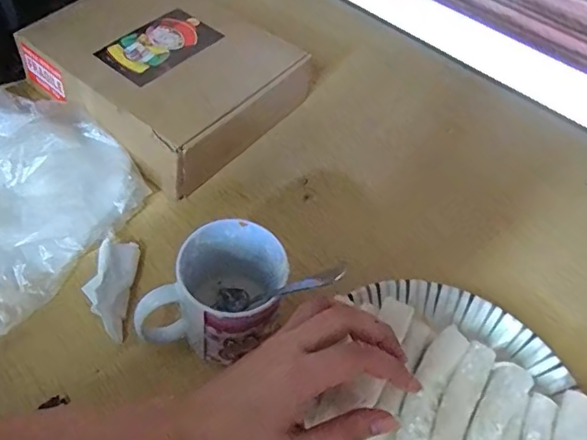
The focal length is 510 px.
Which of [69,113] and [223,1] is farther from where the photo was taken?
[223,1]

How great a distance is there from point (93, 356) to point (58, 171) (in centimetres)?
18.7

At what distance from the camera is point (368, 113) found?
2.022 ft

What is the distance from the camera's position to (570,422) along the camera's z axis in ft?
1.235

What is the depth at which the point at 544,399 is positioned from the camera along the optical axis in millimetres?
394

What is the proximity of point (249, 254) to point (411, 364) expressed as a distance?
14.3 centimetres

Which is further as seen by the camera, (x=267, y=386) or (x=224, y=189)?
(x=224, y=189)

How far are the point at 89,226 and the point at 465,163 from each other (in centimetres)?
41.5

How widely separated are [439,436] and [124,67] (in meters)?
0.427

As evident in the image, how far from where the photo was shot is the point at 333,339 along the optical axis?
320mm

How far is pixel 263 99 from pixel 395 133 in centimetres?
17.4

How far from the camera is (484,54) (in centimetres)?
150.1

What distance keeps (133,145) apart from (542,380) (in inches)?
16.68

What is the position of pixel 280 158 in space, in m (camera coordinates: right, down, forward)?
(-0.016, -0.068, 0.549)

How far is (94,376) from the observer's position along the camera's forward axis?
397 millimetres

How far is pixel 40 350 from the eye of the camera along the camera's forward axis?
0.398 metres

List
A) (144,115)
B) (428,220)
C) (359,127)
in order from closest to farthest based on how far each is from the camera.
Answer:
(144,115) < (428,220) < (359,127)

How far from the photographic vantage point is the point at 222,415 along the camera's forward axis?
317 millimetres

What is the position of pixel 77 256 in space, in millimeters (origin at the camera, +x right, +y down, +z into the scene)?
(-196, 33, 440)

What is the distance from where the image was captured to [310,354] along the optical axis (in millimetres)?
314

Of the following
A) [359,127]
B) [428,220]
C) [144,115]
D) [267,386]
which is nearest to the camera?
[267,386]

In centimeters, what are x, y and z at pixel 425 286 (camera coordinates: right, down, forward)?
(10.7, 5.4, 44.7)

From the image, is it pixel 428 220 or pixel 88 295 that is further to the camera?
pixel 428 220
